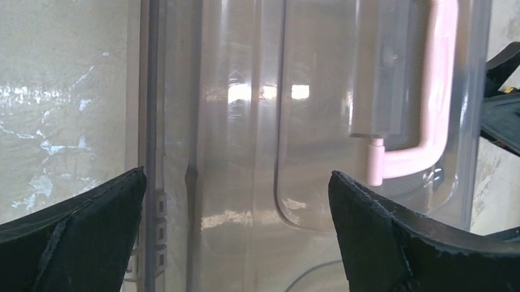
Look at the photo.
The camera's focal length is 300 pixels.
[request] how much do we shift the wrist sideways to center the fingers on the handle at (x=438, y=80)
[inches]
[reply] right: 4.6
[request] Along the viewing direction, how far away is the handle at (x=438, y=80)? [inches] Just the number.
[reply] 7.0
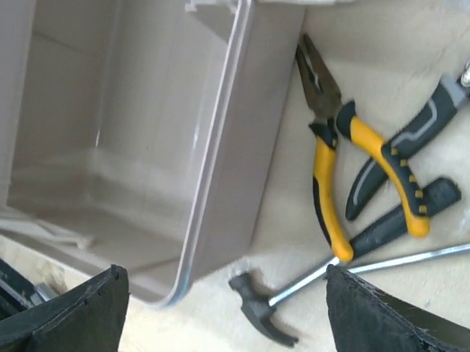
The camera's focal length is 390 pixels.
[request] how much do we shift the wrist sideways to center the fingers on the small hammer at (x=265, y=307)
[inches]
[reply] right: 1.1
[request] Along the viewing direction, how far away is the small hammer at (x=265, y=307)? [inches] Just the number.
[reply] 11.2
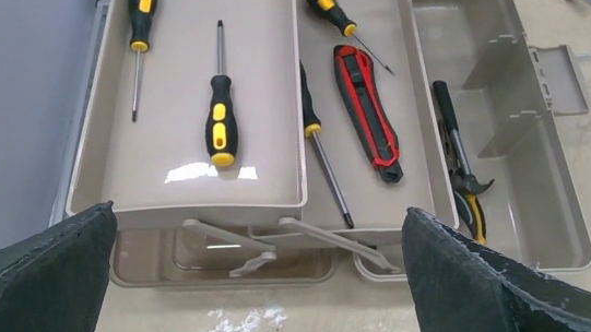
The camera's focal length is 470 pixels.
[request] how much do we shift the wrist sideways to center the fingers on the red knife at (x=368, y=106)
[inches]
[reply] right: 3.5
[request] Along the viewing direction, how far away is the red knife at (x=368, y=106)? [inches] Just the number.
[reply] 17.9
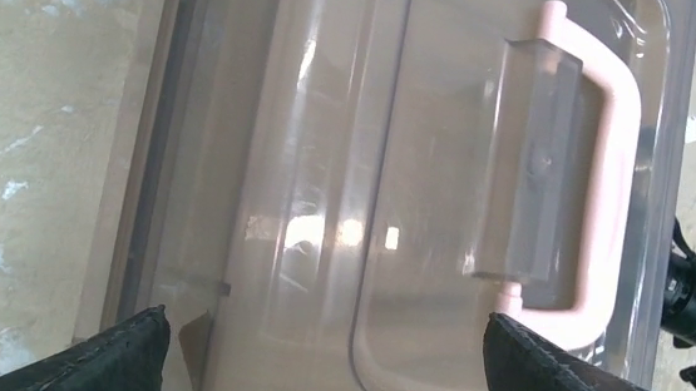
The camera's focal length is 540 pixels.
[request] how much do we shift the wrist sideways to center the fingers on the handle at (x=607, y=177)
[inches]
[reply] right: 4.0
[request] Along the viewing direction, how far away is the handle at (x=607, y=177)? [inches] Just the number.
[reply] 7.8
